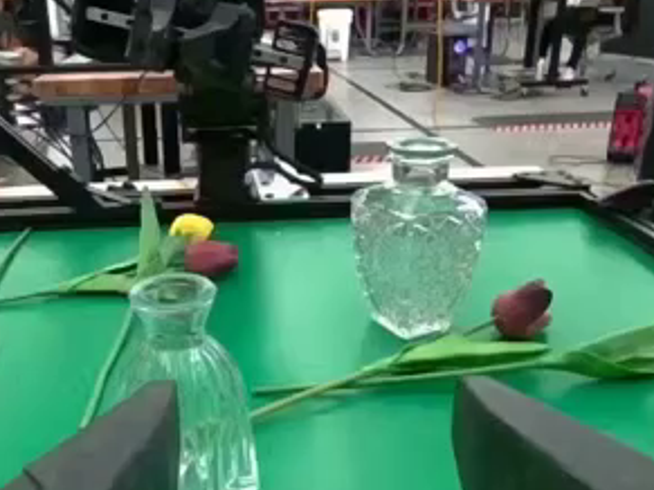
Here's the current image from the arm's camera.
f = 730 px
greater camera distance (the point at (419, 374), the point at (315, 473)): point at (419, 374)
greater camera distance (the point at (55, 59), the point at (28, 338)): point at (55, 59)
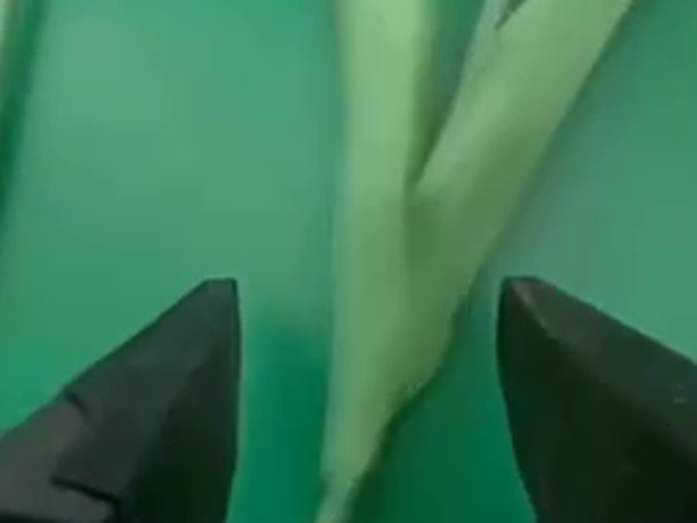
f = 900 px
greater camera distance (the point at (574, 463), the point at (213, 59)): point at (213, 59)
